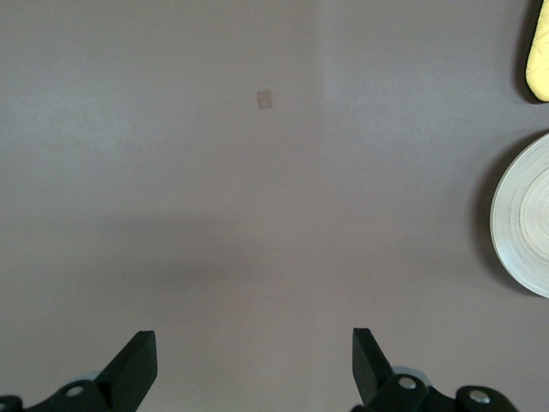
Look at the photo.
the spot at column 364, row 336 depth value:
0.136 m.
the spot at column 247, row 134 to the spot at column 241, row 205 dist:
0.123 m.
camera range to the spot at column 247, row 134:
0.568 m.
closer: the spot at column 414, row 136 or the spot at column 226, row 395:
The spot at column 414, row 136.
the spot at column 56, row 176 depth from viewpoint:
0.595 m.
